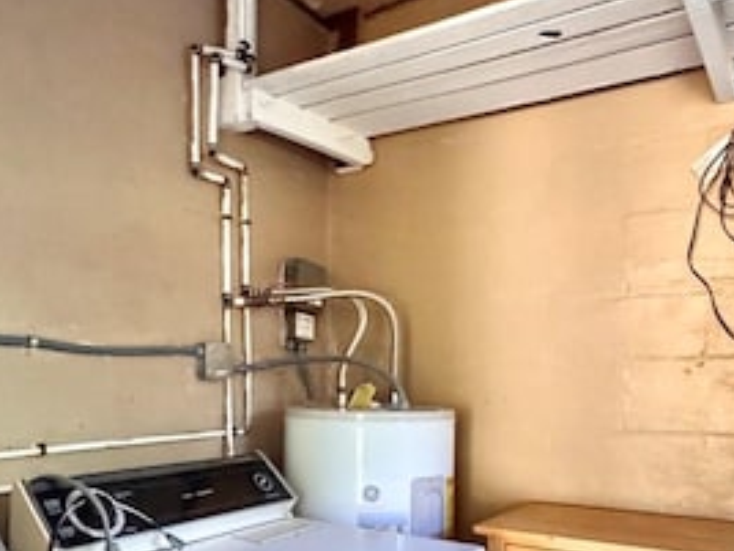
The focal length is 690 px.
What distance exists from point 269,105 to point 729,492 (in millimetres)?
1620

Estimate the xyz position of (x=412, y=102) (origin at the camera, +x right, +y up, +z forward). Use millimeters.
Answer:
(113, 485, 2178)

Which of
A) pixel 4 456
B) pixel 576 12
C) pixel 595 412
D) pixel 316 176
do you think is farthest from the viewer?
pixel 316 176

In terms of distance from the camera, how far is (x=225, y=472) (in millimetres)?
1637

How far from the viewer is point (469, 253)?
2.29m

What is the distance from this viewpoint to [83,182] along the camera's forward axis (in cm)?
161

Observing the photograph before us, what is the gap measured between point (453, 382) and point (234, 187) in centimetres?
92

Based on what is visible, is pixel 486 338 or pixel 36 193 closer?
pixel 36 193

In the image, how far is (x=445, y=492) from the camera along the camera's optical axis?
1909mm

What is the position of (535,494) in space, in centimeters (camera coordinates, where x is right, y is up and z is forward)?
(50, -67, 207)

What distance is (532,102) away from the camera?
2246 mm

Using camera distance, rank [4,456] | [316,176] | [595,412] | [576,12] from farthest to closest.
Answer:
[316,176] → [595,412] → [576,12] → [4,456]

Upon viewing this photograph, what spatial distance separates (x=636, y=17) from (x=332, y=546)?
136 cm

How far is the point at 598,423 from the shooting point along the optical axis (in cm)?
202

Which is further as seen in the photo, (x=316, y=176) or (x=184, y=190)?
(x=316, y=176)

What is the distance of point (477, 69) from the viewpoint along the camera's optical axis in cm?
197

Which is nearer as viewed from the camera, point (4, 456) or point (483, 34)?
point (4, 456)

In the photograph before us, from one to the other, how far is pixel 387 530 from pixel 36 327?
98cm

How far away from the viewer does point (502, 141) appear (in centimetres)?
230

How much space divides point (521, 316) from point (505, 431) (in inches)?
14.1

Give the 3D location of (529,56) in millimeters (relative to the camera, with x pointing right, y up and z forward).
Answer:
(387, 522, 1896)

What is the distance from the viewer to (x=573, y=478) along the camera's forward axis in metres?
2.03

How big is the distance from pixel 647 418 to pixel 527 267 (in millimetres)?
557
